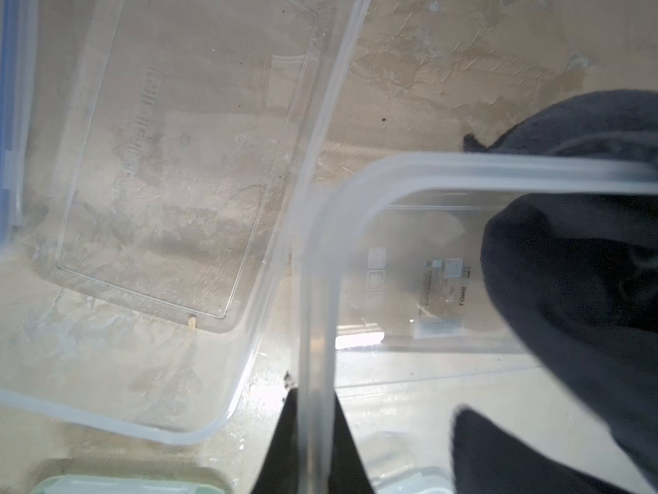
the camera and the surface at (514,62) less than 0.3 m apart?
yes
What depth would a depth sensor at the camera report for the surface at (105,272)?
~0.173 m
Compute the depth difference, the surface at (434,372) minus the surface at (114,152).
~0.052 m
